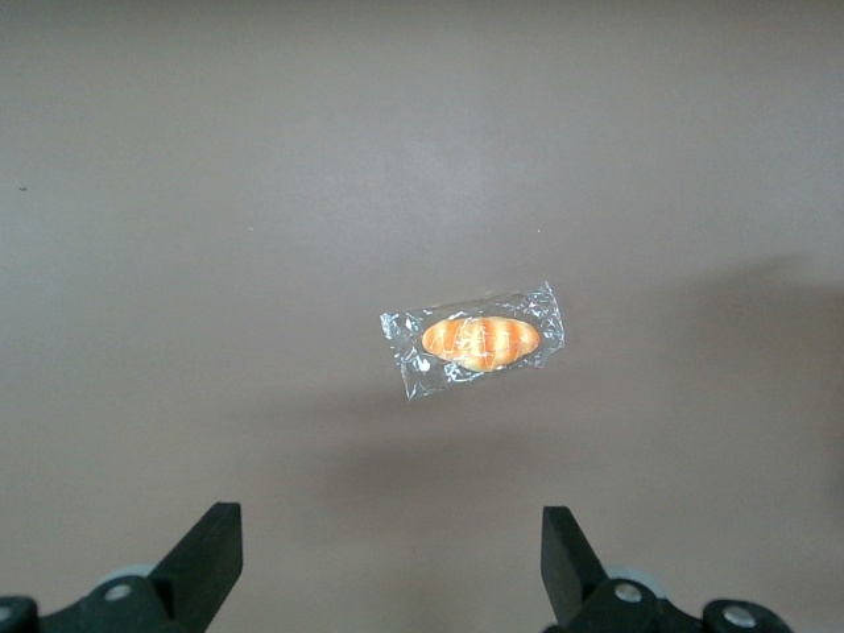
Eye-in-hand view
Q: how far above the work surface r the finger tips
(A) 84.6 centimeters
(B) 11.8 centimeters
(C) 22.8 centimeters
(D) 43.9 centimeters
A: D
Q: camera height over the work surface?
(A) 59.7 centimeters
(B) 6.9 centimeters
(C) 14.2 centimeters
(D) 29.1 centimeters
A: A
